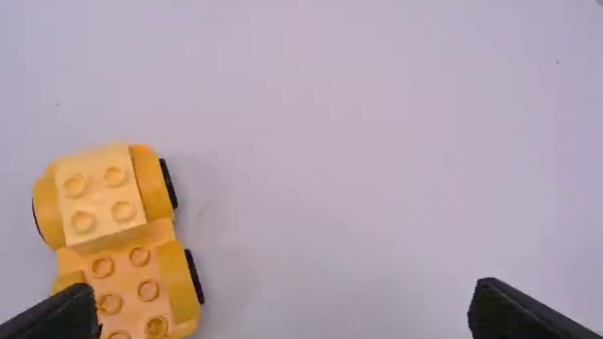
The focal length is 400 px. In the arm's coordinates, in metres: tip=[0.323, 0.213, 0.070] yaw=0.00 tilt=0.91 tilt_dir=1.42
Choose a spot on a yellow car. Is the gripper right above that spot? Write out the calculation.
Yellow car: at (116, 266)
Spot straight below the gripper: (246, 324)
Gap right in the picture ≈ -0.060 m
Gap up in the picture ≈ 0.023 m
Picture right, in the arm's axes = (cos(yaw), sin(yaw)) = (cos(0.00), sin(0.00)) = (1.000, 0.000)
Picture up, in the arm's axes = (-sin(yaw), cos(yaw)) = (0.000, 1.000)
Move = gap right × picture right + gap up × picture up = -0.060 × (1.000, 0.000) + 0.023 × (0.000, 1.000) = (-0.060, 0.023) m
Target = tip + move = (0.323, 0.213) + (-0.060, 0.023) = (0.263, 0.236) m
Length of the move = √((-0.060)² + 0.023²) = 0.064 m
Lined up (within 0.02 m)? 0.064 ≥ 0.02, so no
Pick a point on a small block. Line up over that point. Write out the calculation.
Small block: at (99, 197)
Spot straight below the gripper: (246, 324)
Gap right in the picture ≈ -0.067 m
Gap up in the picture ≈ 0.048 m
Picture right, in the arm's axes = (cos(yaw), sin(yaw)) = (cos(0.00), sin(0.00)) = (1.000, 0.000)
Picture up, in the arm's axes = (-sin(yaw), cos(yaw)) = (0.000, 1.000)
Move = gap right × picture right + gap up × picture up = -0.067 × (1.000, 0.000) + 0.048 × (0.000, 1.000) = (-0.067, 0.048) m
Target = tip + move = (0.323, 0.213) + (-0.067, 0.048) = (0.256, 0.261) m
Length of the move = √((-0.067)² + 0.048²) = 0.082 m
Already lined up (within 0.02 m)? 0.082 ≥ 0.02, so no
